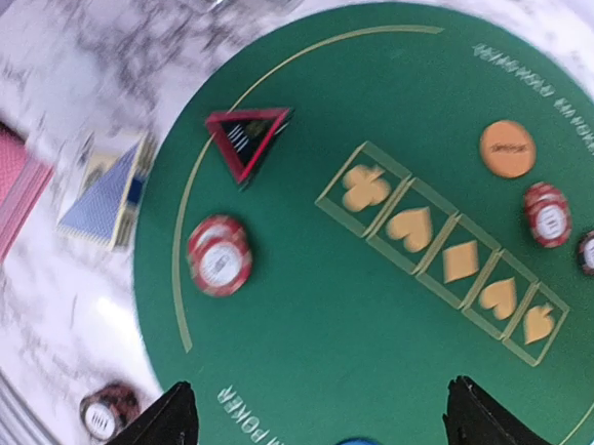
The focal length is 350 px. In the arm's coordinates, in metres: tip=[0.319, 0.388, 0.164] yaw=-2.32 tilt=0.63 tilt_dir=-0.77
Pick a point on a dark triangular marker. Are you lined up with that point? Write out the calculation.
Dark triangular marker: pixel (244, 134)
Spot straight below the gripper: (317, 335)
Gap right in the picture ≈ -0.053 m
Gap up in the picture ≈ 0.143 m
Picture right, in the arm's axes = (cos(yaw), sin(yaw)) = (cos(-2.32), sin(-2.32)) = (-0.681, -0.732)
Picture up, in the arm's axes = (-sin(yaw), cos(yaw)) = (0.732, -0.681)
Move = gap right * picture right + gap up * picture up = -0.053 * (-0.681, -0.732) + 0.143 * (0.732, -0.681) = (0.141, -0.059) m
Goal = tip + move = (0.319, 0.388) + (0.141, -0.059) = (0.460, 0.329) m
Length of the move = sqrt(0.141^2 + (-0.059)^2) = 0.153 m
Lined up (within 0.02 m)? 0.153 >= 0.02, so no
